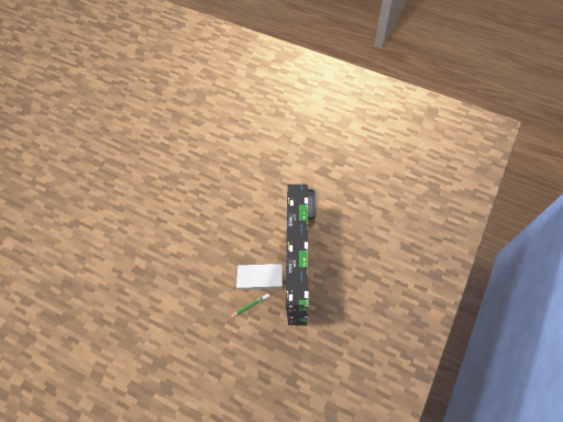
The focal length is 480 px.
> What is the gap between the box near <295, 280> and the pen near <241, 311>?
Around 3.7 cm
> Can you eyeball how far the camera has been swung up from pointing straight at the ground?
Around 25 deg
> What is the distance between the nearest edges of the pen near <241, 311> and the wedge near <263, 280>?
Around 1.0 cm
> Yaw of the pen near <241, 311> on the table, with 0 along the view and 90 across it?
Around 65 deg
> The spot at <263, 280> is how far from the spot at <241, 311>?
Around 7.4 cm
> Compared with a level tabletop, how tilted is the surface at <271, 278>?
Around 19 deg
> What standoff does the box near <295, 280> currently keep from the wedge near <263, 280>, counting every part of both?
Around 1.3 cm
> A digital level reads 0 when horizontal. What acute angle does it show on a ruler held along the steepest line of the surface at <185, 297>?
Around 0 deg
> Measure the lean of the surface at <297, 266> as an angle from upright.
Around 90 deg
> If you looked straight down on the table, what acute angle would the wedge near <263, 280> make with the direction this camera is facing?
Around 86 deg
